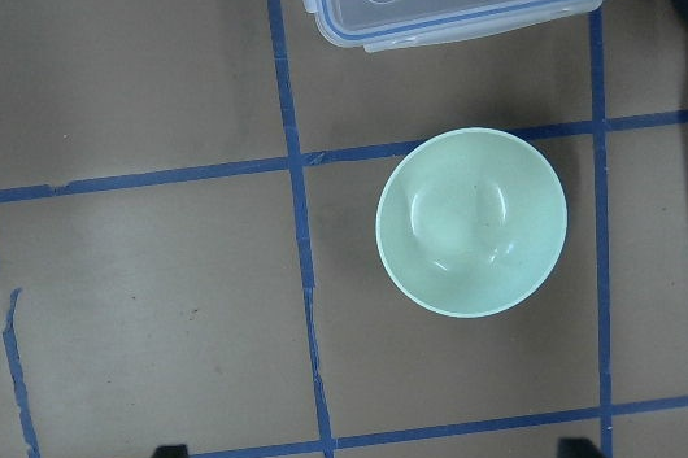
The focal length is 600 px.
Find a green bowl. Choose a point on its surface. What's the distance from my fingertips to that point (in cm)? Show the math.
Where the fingertips would meet: pixel (369, 454), depth: about 16.0 cm
Green bowl: pixel (473, 221), depth: about 47.7 cm
Ahead = object depth - fingertip depth = 47.7 - 16.0 = 31.7 cm
Right of the fingertips: about 10.6 cm
Down from the fingertips: about -7.1 cm
Distance = sqrt(ahead^2 + right^2 + down^2) = sqrt(31.7^2 + 10.6^2 + (-7.1)^2) = 34.2 cm
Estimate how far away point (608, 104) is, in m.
0.468
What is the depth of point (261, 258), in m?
0.484
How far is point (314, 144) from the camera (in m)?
0.468
